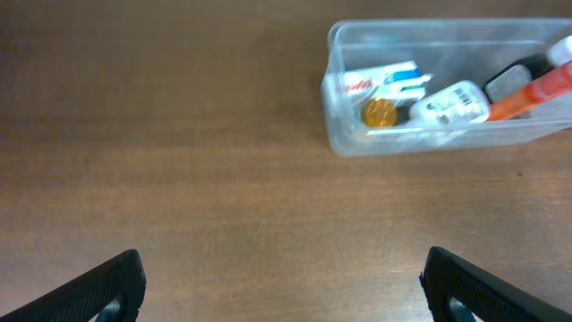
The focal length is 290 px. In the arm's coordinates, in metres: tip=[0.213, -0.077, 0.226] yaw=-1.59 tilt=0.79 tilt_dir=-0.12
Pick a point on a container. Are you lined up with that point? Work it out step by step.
Container: at (459, 49)
Going straight down, the gripper lands at: (260, 260)
Error right in the picture ≈ 0.242 m
Error up in the picture ≈ 0.260 m
Picture right, in the arm's axes = (cos(yaw), sin(yaw)) = (cos(-1.59), sin(-1.59)) = (-0.019, -1.000)
Picture up, in the arm's axes = (-sin(yaw), cos(yaw)) = (1.000, -0.019)
Move = error right × picture right + error up × picture up = 0.242 × (-0.019, -1.000) + 0.260 × (1.000, -0.019) = (0.255, -0.247) m
Target = tip + move = (0.213, -0.077) + (0.255, -0.247) = (0.468, -0.324) m
Distance to move = √(0.255² + (-0.247)²) = 0.355 m
Lined up (within 0.02 m)? 0.355 ≥ 0.02, so no
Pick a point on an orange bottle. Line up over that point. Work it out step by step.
Orange bottle: at (552, 84)
Going straight down, the gripper lands at: (260, 260)
Error right in the picture ≈ 0.305 m
Error up in the picture ≈ 0.185 m
Picture right, in the arm's axes = (cos(yaw), sin(yaw)) = (cos(-1.59), sin(-1.59)) = (-0.019, -1.000)
Picture up, in the arm's axes = (-sin(yaw), cos(yaw)) = (1.000, -0.019)
Move = error right × picture right + error up × picture up = 0.305 × (-0.019, -1.000) + 0.185 × (1.000, -0.019) = (0.179, -0.309) m
Target = tip + move = (0.213, -0.077) + (0.179, -0.309) = (0.392, -0.386) m
Distance to move = √(0.179² + (-0.309)²) = 0.357 m
Lined up to begin with (within 0.02 m)? 0.357 ≥ 0.02, so no
